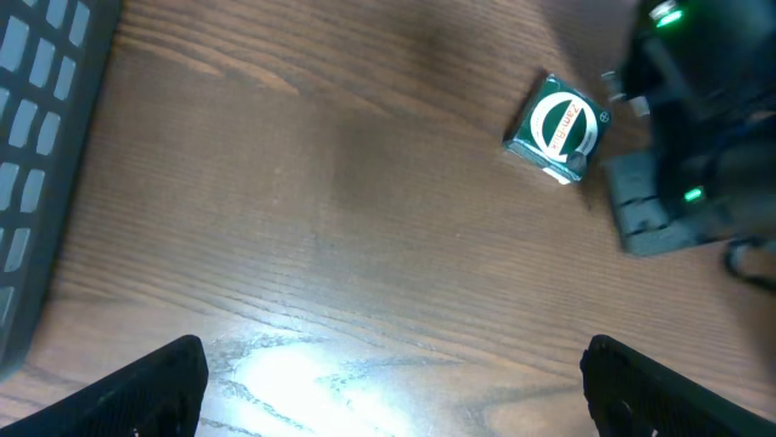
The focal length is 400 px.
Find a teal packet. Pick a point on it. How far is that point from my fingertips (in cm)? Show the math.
Where the fingertips would meet: pixel (387, 359), depth: about 9.5 cm
Teal packet: pixel (555, 135), depth: about 30.8 cm
Ahead = object depth - fingertip depth = 30.8 - 9.5 = 21.3 cm
Right of the fingertips: about 13.0 cm
Down from the fingertips: about -10.0 cm
Distance = sqrt(ahead^2 + right^2 + down^2) = sqrt(21.3^2 + 13.0^2 + (-10.0)^2) = 26.9 cm
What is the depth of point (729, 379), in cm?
33.7
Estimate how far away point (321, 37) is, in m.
0.318
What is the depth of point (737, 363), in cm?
33.9
